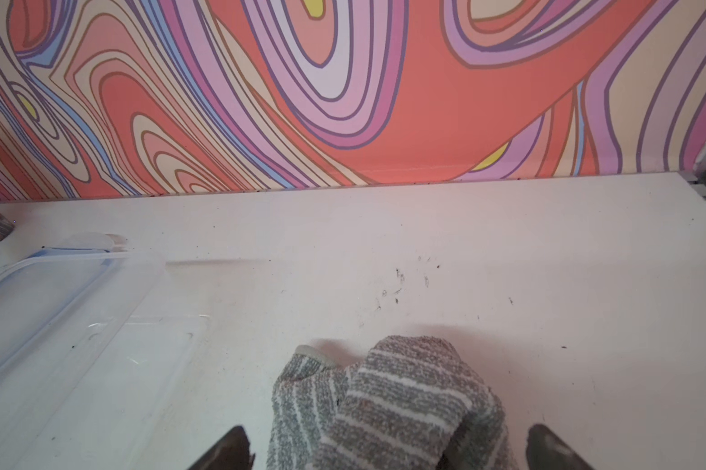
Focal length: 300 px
In the wrist camera's image, what's the vertical gap between the grey striped cloth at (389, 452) and the gripper's pointing direction?
(a) 3.9 cm up (b) 3.9 cm down
b
Side offset from my fingertips to the grey striped cloth?
0.1 cm to the right
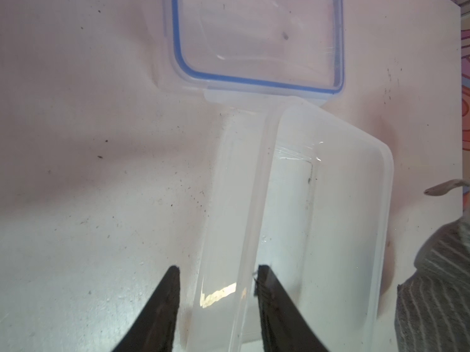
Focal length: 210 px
In the wrist camera's image, what's the vertical gap between the frosted lid and the gripper's pointing direction?
(a) 9.7 cm up (b) 9.7 cm down
a
Side offset from my fingertips to the frosted lid?
(a) 3.3 cm to the left (b) 3.3 cm to the right
b
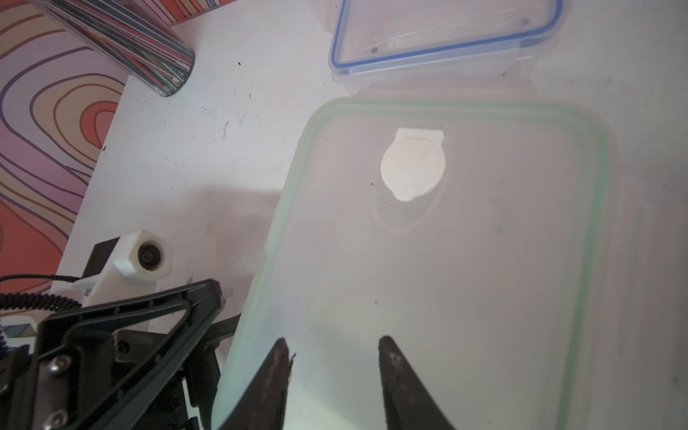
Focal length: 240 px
In the wrist camera's image, what's the vertical gap between the frosted lid at (388, 33) and the gripper's pointing direction?
(a) 12.9 cm up (b) 12.9 cm down
a
Side offset from my fingertips to the frosted lid at (388, 33)?
(a) 5.0 cm to the left (b) 5.0 cm to the right
b
